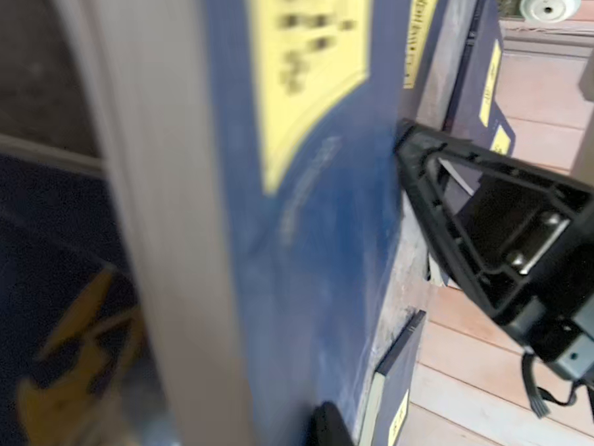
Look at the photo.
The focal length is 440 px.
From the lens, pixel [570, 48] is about 75 cm away.
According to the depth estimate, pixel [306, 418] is 9 cm from the camera.
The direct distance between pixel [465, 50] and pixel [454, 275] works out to 29 cm.
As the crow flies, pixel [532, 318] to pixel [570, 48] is 75 cm.
